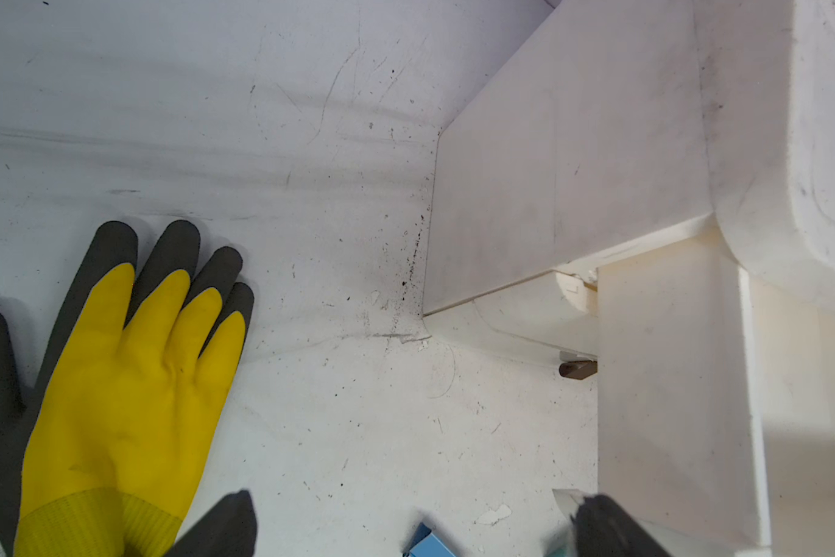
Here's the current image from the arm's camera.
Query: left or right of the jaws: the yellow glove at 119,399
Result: left
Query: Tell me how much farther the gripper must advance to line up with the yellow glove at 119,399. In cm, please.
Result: 11.1 cm
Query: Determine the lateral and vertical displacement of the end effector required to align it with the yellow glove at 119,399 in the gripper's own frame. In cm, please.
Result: left: 16.6 cm, down: 6.5 cm
